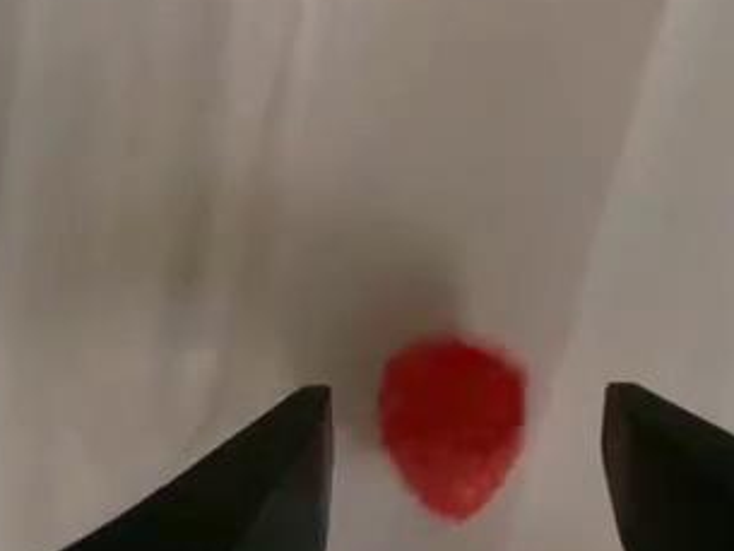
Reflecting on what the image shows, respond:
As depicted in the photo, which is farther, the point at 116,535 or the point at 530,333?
the point at 530,333

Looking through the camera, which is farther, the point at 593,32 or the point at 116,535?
the point at 593,32

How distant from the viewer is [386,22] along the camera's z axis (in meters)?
0.11

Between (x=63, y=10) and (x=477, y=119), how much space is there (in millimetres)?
62

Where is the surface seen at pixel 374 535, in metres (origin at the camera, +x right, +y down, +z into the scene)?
(0.001, 0.044, 0.133)

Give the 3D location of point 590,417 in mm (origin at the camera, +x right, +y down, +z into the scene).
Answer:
(37, 24, 128)

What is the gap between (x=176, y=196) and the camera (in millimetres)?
120

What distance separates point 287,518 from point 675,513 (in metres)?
0.04

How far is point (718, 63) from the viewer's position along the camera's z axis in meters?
0.12

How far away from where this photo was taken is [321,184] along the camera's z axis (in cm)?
12.0

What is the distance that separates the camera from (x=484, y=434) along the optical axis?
11.2cm

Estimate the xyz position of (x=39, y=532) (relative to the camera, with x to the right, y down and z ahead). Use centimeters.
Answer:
(-5.5, 4.4, 13.4)

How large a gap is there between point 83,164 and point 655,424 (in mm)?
89

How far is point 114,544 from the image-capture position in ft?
0.21

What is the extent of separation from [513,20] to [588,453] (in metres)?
0.07

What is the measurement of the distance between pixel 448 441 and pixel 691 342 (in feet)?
0.15

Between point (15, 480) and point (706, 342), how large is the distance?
0.381 ft

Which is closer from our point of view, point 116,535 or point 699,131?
point 116,535

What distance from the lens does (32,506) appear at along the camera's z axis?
133mm

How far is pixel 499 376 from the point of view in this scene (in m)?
0.12

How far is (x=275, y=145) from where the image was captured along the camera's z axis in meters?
0.12
